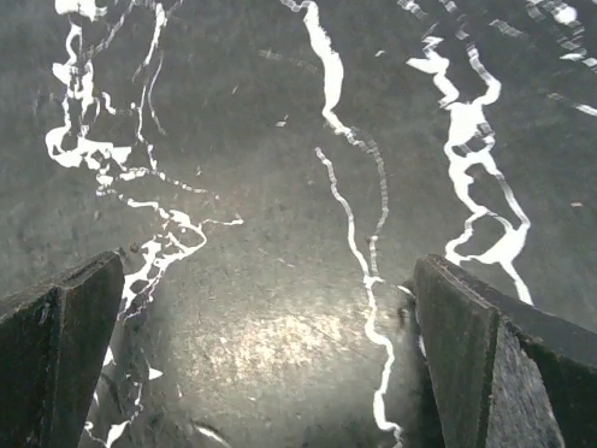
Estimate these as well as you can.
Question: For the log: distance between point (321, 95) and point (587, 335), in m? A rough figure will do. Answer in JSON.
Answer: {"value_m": 0.12}

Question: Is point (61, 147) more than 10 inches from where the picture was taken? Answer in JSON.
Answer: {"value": false}

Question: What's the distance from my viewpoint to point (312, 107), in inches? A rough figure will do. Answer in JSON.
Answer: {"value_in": 7}

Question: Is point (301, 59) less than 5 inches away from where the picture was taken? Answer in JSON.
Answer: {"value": false}

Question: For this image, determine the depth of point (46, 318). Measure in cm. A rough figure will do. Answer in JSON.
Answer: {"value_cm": 10}

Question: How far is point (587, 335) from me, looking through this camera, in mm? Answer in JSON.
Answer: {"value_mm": 87}

